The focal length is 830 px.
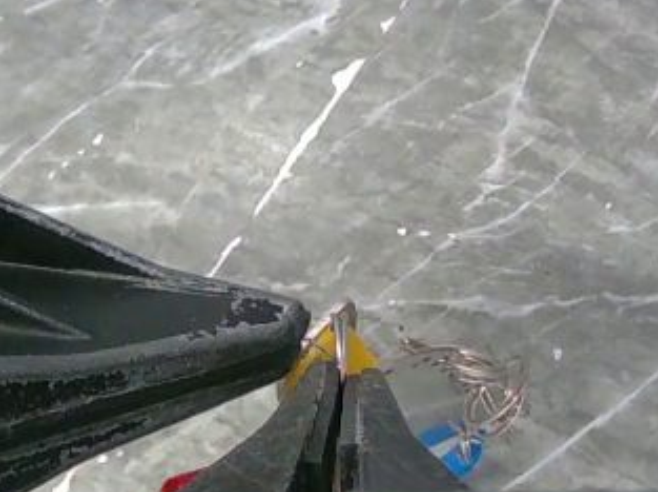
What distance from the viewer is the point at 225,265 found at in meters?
0.409

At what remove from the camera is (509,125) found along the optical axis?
405 millimetres

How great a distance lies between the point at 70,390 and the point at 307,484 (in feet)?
0.172

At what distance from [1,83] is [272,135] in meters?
0.164

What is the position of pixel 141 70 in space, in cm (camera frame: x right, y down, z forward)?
(-10.1, -9.5, 45.9)

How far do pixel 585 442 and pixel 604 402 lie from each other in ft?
0.064

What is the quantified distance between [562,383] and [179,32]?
0.277m

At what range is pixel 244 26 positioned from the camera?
0.456 meters

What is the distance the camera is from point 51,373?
0.412 feet

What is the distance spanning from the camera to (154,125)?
0.446m

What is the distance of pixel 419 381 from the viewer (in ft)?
1.212

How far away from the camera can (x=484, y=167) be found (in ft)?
1.313

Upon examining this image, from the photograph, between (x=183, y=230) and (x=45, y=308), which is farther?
(x=183, y=230)

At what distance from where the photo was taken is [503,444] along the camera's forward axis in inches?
13.92

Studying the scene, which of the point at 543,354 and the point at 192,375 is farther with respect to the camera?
the point at 543,354

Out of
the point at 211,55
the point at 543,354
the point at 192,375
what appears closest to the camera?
the point at 192,375

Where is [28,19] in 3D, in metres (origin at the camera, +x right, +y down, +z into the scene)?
(-0.171, -0.129, 0.488)

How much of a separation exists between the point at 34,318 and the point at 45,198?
0.322 metres

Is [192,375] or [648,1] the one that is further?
[648,1]

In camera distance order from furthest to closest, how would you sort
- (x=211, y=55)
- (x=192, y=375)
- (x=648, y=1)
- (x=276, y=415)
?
(x=211, y=55), (x=648, y=1), (x=192, y=375), (x=276, y=415)

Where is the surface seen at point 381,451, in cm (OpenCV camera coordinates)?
(0.6, 2.5, 9.9)

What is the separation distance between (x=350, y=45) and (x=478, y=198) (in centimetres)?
11.1

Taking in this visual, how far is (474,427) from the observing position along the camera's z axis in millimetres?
357
